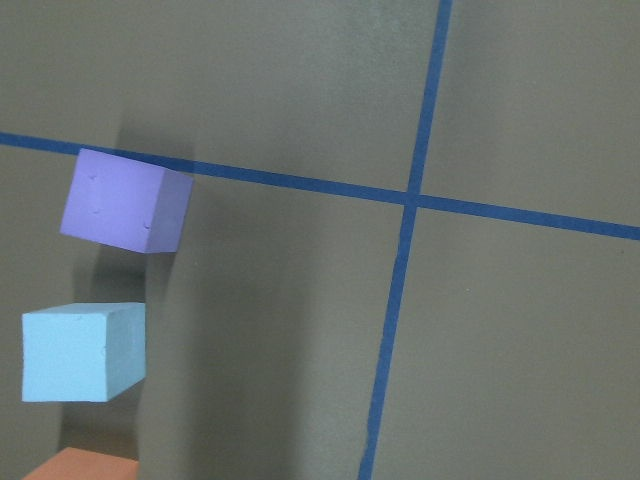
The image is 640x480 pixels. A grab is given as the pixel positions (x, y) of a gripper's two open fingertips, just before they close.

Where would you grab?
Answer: [[125, 148], [147, 262]]

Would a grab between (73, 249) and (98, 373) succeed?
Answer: No

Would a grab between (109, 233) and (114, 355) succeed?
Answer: No

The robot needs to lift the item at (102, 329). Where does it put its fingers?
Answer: [[73, 290], [85, 406]]

